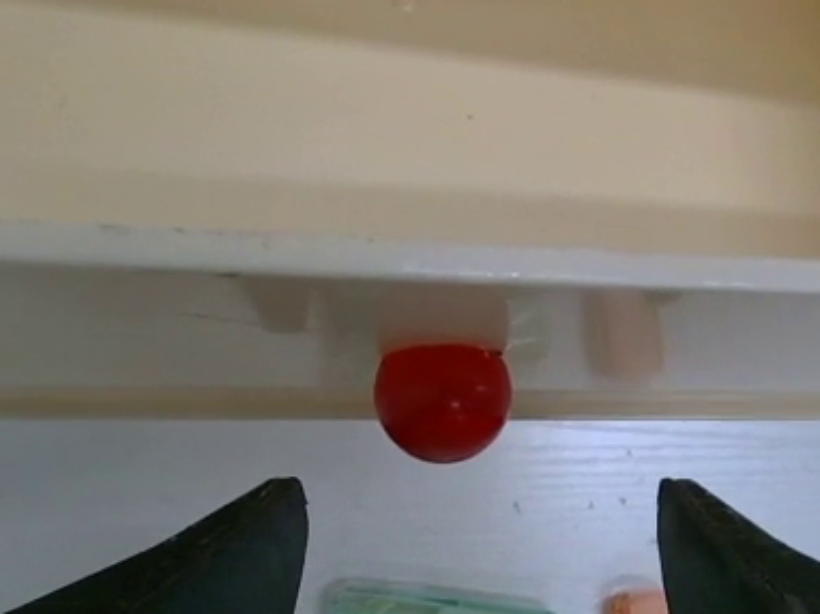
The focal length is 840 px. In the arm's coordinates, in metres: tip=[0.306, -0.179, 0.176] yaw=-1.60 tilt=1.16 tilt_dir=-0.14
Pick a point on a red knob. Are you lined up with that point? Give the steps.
Red knob: pixel (443, 398)
Spot straight below the gripper: (378, 562)
Gap right in the image ≈ -0.013 m (measured in the arm's xy plane; from this camera angle, the point appears right of the landing spot)
Gap up in the image ≈ 0.007 m
Image right, in the arm's axes = (cos(yaw), sin(yaw)) = (cos(-1.60), sin(-1.60)) = (-0.029, -1.000)
Image up, in the arm's axes = (-sin(yaw), cos(yaw)) = (1.000, -0.029)
Move = gap right × image right + gap up × image up = -0.013 × (-0.029, -1.000) + 0.007 × (1.000, -0.029) = (0.007, 0.013) m
New position = tip + move = (0.306, -0.179) + (0.007, 0.013) = (0.313, -0.166) m
Distance to move = √(0.007² + 0.013²) = 0.015 m
Lined up (within 0.02 m)? 0.015 < 0.02, so yes
